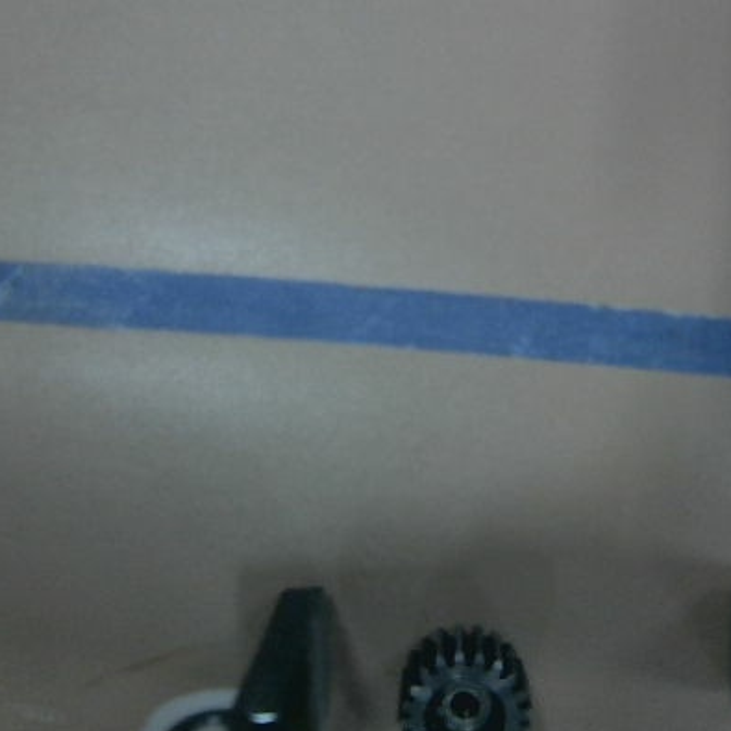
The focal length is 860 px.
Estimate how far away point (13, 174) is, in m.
0.141
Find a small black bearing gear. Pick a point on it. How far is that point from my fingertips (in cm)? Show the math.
Where the fingertips would meet: pixel (526, 620), depth ≈ 16.0 cm
Small black bearing gear: pixel (465, 689), depth ≈ 14.4 cm
Ahead = object depth - fingertip depth = 14.4 - 16.0 = -1.6 cm
Right of the fingertips ≈ -1.2 cm
Down from the fingertips ≈ 0.6 cm
Total distance = √(ahead² + right² + down²) = √((-1.6)² + (-1.2)² + 0.6²) = 2.1 cm
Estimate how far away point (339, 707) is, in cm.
14.9
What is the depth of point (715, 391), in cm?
14.5
